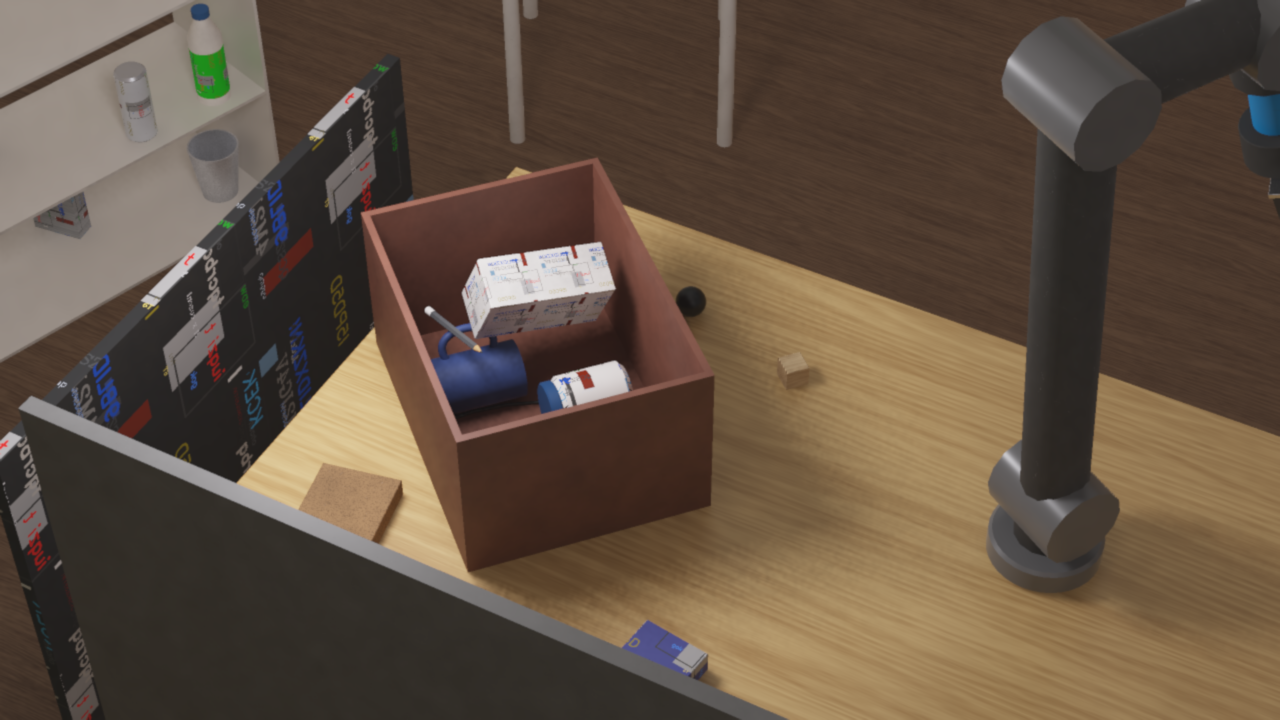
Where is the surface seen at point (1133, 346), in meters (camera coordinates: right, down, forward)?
(0.824, -0.023, 3.838)

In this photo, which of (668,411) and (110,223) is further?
(110,223)

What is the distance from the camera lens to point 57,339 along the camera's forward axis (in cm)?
385.5

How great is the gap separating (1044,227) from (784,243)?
177.8cm

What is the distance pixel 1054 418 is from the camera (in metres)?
2.44

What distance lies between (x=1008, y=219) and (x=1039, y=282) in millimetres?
1779

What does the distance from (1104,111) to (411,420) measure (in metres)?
1.02

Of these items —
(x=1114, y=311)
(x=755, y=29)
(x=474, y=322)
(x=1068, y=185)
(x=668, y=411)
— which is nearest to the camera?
(x=1068, y=185)

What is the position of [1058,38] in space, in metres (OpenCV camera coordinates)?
(0.388, -0.298, 2.131)

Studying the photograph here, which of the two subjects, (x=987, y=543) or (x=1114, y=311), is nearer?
(x=987, y=543)

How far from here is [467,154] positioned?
4.19m

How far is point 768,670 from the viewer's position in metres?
2.54

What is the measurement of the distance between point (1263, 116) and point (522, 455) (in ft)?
2.85

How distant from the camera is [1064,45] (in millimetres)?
2124

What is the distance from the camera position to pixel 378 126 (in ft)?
10.35

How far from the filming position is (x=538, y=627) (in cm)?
210.8

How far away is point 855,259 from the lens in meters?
3.99
